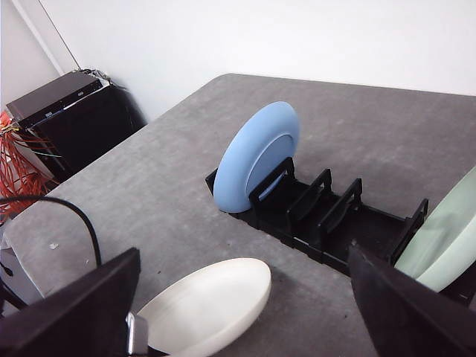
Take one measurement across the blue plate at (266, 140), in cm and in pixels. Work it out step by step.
Actual size ≈ 18.6 cm
Edge pixels: (216, 204), (293, 109)
Size in pixels = √((293 - 216)² + (204 - 109)²) = 122 px
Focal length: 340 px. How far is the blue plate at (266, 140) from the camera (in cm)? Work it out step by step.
Distance from the camera = focal length · actual size / size in pixels = 340 · 18.6 / 122 = 51.8 cm
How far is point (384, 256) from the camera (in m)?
0.457
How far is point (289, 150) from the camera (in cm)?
55.3
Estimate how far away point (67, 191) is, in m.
0.837
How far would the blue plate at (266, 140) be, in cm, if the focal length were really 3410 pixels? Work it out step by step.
Distance from the camera = focal length · actual size / size in pixels = 3410 · 18.6 / 122 = 519.9 cm
